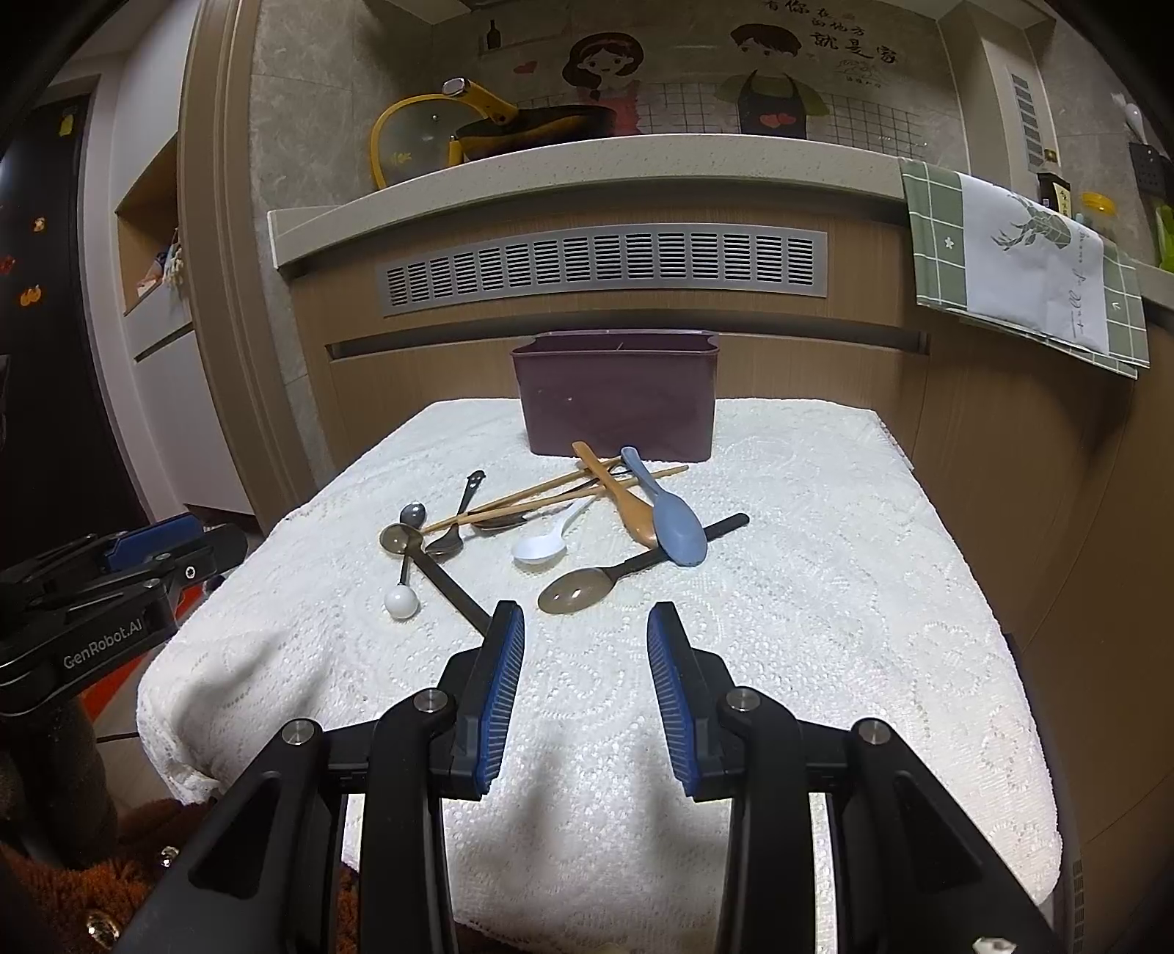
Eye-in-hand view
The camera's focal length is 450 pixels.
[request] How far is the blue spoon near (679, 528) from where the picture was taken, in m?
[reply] About 0.301 meters
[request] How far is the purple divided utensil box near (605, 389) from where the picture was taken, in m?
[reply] About 0.390 meters
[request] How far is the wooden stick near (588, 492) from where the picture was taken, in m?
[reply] About 0.366 meters
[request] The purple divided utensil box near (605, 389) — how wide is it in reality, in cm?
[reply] About 17.8 centimeters
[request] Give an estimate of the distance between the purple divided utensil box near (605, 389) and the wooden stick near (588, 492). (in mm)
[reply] About 96 millimeters
